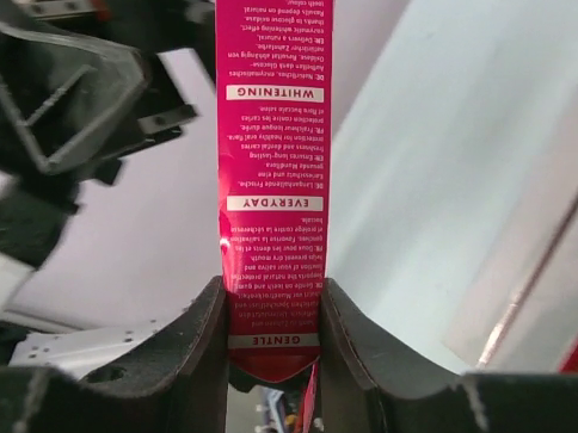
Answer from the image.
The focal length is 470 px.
Estimate the true distance between the surface at (338,348) and the surface at (0,115). I need it in centimetres.
Answer: 31 cm
Let me check the distance from the surface at (418,334) to the surface at (350,29). I need it in centimetres.
Answer: 50 cm
Does the surface at (350,29) sit beyond the 30 cm mark from the camera? (Y/N)
Answer: Y
What's the range from the camera to the surface at (478,199)? I need it in centimetres.
Answer: 42 cm
